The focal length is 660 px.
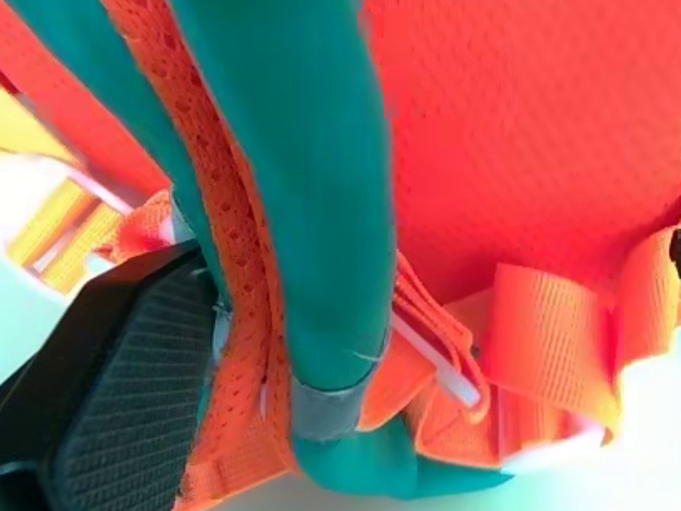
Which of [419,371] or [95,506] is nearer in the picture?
[95,506]

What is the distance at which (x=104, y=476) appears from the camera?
0.07 m

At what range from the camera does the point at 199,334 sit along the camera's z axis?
0.09 m

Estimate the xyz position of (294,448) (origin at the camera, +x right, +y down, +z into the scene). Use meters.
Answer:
(-0.007, 0.032, 0.114)

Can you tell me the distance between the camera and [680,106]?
0.09m

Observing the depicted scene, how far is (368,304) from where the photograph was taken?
0.08 meters

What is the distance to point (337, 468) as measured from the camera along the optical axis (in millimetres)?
121

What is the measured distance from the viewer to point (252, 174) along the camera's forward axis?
7.1 centimetres

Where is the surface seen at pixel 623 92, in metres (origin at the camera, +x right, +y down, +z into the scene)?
(0.039, -0.023, 0.087)

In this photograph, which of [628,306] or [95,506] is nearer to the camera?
[95,506]

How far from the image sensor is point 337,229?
0.244 feet

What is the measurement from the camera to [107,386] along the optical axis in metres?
0.07

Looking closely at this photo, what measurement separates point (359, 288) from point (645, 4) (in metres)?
0.05

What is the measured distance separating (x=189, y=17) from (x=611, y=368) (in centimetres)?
8.6

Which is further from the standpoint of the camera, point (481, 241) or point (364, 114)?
point (481, 241)

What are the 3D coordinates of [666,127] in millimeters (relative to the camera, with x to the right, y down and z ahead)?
(48, -18, 91)

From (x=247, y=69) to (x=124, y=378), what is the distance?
34 millimetres

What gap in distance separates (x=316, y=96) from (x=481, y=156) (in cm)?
4.1

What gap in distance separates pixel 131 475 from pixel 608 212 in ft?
0.25

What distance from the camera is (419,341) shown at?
10.3cm
